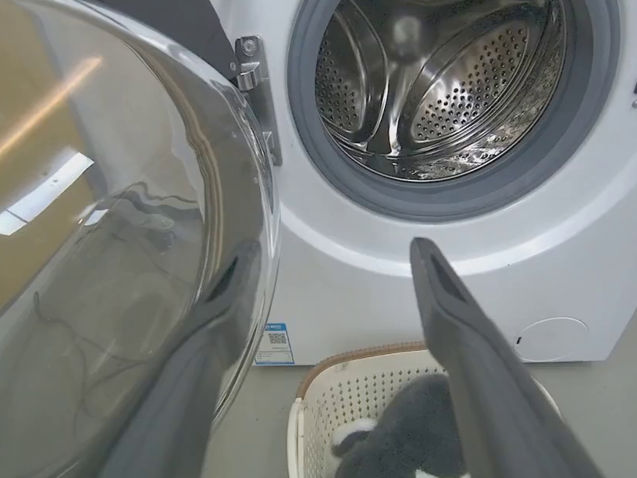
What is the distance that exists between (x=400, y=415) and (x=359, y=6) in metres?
0.669

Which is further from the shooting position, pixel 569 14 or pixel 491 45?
pixel 491 45

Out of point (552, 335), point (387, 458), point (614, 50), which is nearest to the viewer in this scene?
point (614, 50)

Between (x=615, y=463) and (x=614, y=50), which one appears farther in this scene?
(x=615, y=463)

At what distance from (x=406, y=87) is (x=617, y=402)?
664 mm

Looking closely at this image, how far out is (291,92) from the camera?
40.5 centimetres

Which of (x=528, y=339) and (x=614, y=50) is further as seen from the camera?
(x=528, y=339)

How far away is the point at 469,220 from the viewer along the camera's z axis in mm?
482

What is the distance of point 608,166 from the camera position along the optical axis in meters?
0.419

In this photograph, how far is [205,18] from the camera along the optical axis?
0.970ft

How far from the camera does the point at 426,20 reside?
67.9 centimetres

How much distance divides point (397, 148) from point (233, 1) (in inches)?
21.01

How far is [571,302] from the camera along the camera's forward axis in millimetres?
527

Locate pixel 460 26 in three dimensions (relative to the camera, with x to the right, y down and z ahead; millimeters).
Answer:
(256, -386, 660)

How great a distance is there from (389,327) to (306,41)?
0.415m

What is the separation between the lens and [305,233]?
1.652ft

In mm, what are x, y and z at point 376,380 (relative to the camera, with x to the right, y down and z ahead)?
(83, 207, 554)

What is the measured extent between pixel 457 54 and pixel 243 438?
76.6 centimetres

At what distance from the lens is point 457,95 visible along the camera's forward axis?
71.8cm

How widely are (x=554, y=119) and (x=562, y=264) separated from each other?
19.4cm

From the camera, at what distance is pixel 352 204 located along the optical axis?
485 mm

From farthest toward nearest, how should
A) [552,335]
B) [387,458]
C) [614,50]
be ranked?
[552,335]
[387,458]
[614,50]

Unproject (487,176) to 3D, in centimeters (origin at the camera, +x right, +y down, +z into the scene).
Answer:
(21.1, -7.7, 46.4)
